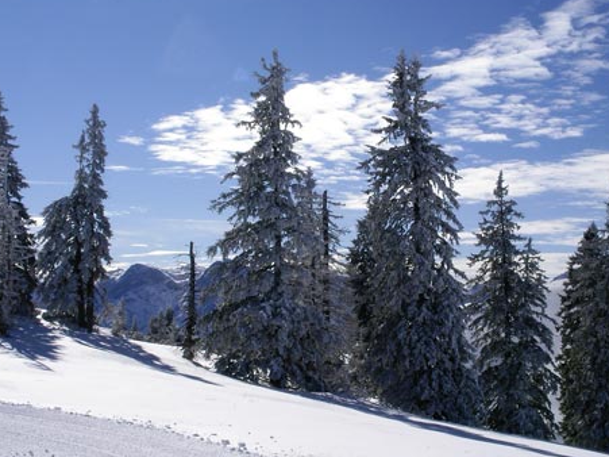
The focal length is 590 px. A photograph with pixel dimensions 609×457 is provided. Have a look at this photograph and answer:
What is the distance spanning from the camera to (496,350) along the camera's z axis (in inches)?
1086

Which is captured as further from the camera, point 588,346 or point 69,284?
point 69,284

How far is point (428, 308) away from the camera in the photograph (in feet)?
76.0

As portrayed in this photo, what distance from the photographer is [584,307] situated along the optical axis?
2786 centimetres

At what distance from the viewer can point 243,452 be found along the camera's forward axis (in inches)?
389

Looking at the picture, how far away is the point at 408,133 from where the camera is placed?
24.4 metres

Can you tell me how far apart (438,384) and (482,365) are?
5.95m

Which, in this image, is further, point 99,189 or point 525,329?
point 99,189

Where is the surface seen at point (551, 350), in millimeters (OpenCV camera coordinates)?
(11797, 5838, 27261)

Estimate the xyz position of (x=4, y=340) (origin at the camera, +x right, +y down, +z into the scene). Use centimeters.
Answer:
(-1208, 452, 2464)

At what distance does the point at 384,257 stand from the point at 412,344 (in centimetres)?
387

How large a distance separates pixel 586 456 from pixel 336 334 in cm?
1051

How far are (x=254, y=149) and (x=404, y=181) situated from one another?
6.31 meters

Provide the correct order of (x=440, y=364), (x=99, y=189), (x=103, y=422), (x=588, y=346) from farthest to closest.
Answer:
(x=99, y=189)
(x=588, y=346)
(x=440, y=364)
(x=103, y=422)

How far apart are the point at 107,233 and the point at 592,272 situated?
93.4 feet

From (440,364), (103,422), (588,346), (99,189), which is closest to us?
(103,422)

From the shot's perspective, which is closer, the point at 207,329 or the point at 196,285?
the point at 207,329

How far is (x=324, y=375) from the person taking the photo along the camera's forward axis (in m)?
24.5

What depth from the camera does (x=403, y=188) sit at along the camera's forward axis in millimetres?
24326

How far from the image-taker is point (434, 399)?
22.7 m

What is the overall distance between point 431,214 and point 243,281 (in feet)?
26.4

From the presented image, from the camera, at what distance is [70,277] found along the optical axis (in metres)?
37.8

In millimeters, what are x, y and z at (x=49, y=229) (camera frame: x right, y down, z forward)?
(-15946, 63, 38163)
